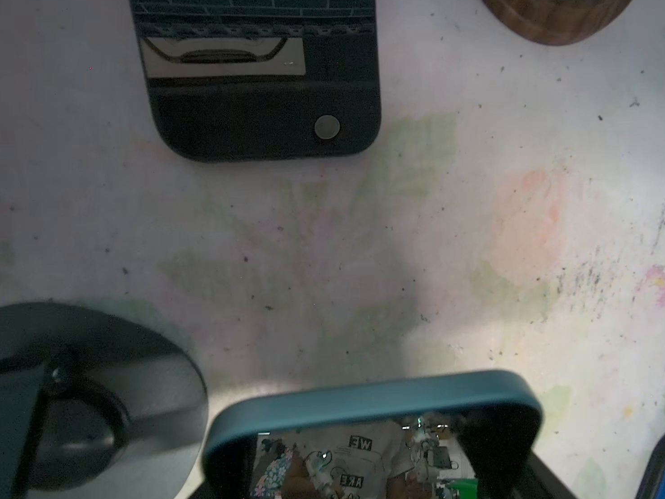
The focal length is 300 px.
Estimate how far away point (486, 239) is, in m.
0.13
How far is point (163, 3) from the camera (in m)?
0.09
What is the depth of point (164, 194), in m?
0.10
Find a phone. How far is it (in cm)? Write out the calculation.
Position in the image: (258, 46)
Endpoints: (143, 68), (377, 59)
Apparent span = sqrt((377 - 143)**2 + (68 - 59)**2) = 234 px
Actual span ~ 7.2 cm
Depth = focal length * actual span / apparent span = 300 * 7.2 / 234 = 9.2 cm
